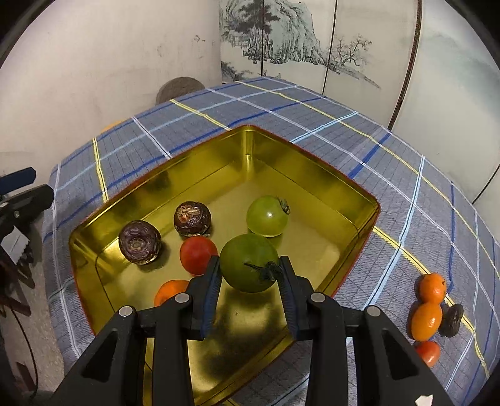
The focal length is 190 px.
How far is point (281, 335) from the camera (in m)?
0.122
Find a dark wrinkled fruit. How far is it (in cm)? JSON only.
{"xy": [139, 241], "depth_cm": 14.4}
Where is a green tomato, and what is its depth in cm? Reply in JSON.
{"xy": [250, 248], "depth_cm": 10.0}
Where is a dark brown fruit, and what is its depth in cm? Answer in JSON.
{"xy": [191, 216], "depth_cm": 16.4}
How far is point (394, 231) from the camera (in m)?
0.179
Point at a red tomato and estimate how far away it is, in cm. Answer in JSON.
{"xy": [197, 250], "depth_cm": 13.8}
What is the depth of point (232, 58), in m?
1.182
